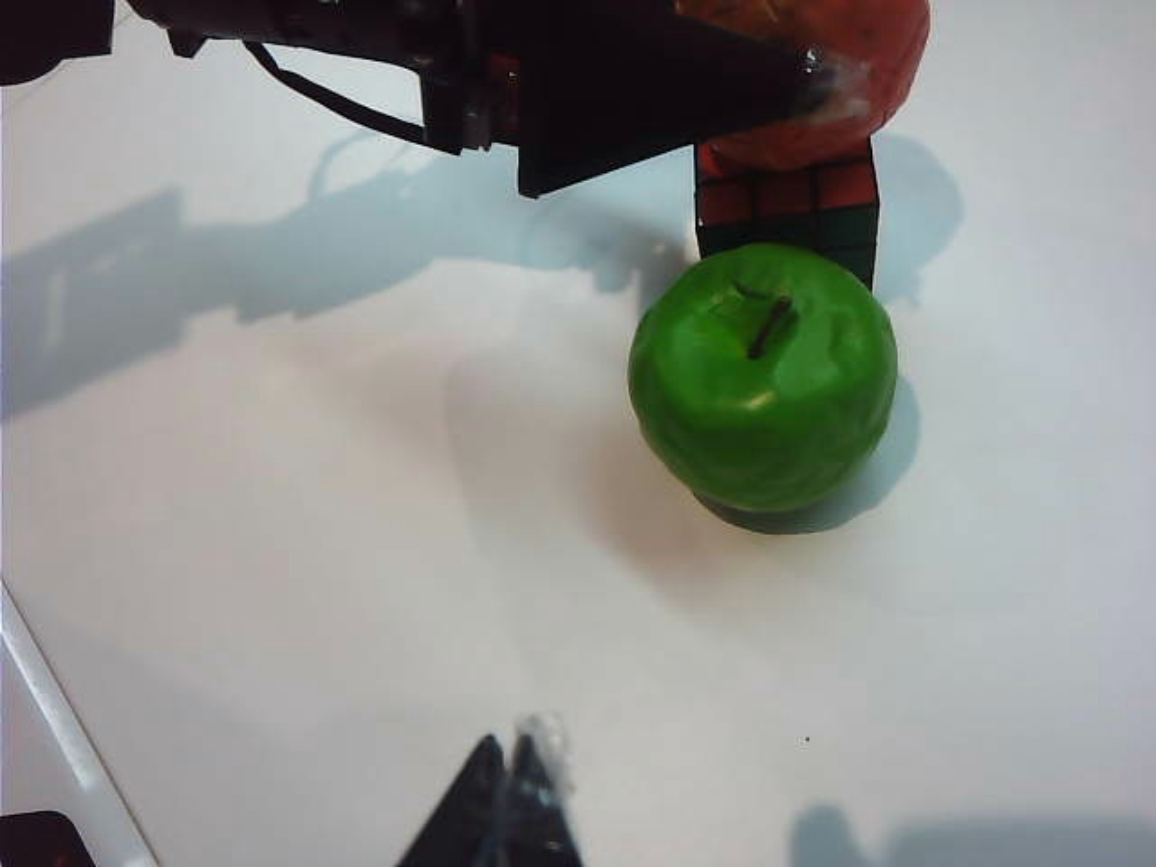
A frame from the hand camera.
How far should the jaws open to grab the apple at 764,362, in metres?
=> About 0.076m.
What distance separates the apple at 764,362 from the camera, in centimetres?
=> About 22.7cm.
